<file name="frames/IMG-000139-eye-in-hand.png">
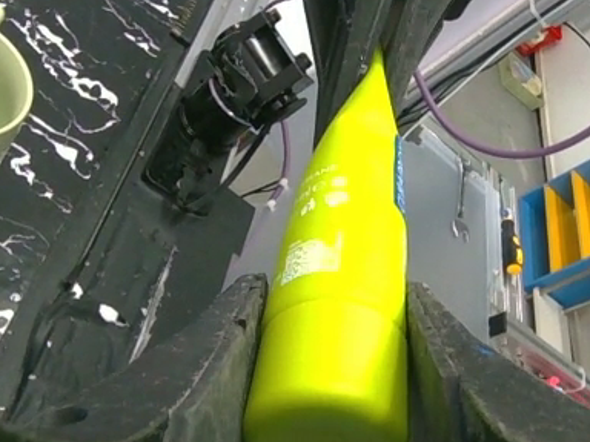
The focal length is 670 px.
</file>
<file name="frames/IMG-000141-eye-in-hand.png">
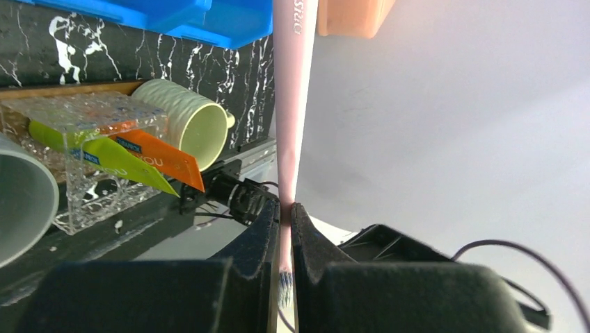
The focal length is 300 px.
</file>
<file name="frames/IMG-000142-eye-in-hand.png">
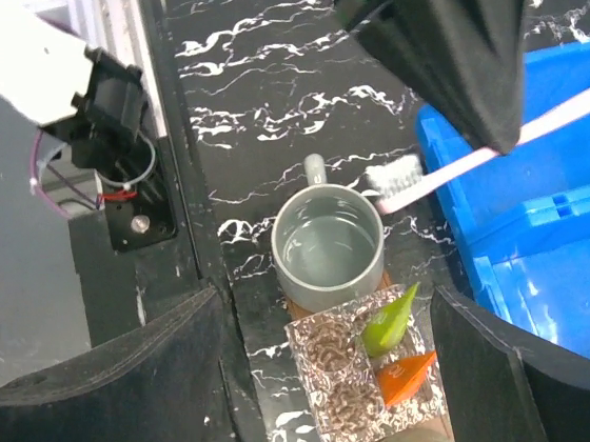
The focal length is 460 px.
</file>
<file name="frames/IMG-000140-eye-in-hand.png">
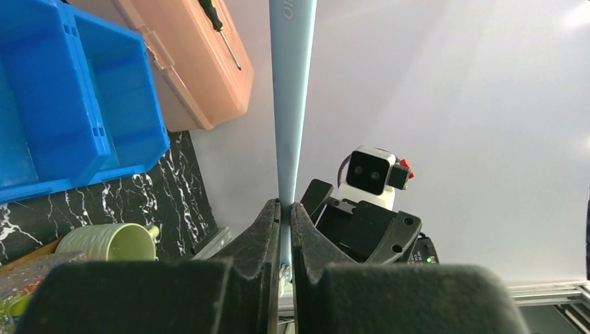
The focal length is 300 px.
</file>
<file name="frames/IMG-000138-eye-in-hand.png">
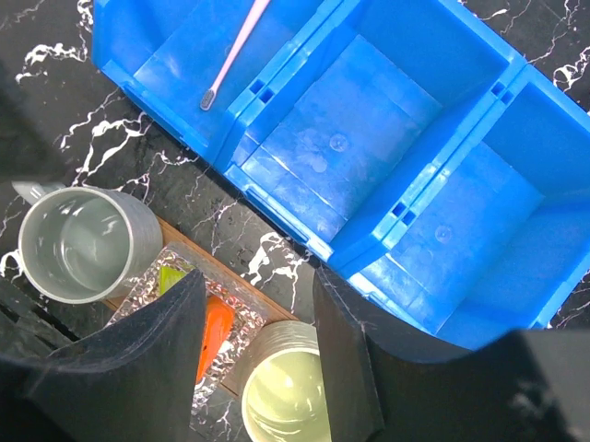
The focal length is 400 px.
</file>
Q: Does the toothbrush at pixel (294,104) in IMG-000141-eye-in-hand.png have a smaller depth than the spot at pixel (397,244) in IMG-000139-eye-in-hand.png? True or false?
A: true
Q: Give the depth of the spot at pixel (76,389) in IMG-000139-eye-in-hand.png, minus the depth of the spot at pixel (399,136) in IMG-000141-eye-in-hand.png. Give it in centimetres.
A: -25.4
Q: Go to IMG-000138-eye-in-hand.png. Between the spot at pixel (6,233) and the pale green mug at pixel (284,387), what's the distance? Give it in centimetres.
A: 33.0
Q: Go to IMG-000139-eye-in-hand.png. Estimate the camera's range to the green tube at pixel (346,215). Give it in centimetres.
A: 13.9
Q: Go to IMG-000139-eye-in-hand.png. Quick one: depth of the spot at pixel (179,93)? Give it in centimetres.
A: 67.6
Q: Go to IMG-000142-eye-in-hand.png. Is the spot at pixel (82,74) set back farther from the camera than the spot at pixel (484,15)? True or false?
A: true
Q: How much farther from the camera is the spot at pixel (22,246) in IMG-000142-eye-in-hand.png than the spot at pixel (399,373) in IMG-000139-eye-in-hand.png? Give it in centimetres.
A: 40.1
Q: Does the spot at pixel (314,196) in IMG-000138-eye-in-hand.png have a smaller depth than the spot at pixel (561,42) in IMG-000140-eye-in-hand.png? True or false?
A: true
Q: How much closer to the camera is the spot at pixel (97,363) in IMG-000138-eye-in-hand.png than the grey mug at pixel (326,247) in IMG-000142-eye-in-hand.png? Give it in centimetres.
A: 38.6
